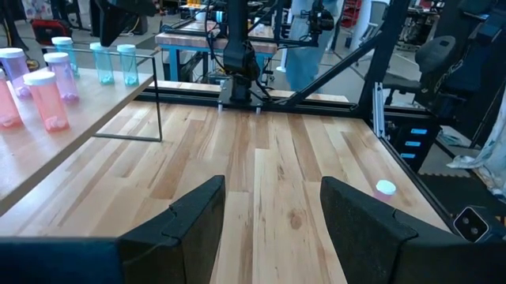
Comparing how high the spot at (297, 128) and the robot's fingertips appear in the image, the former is higher.
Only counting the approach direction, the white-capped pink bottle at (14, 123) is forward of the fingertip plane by 18 cm.
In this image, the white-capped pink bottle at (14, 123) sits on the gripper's left.
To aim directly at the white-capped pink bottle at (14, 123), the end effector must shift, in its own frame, down.
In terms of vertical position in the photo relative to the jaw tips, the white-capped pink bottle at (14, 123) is further up.
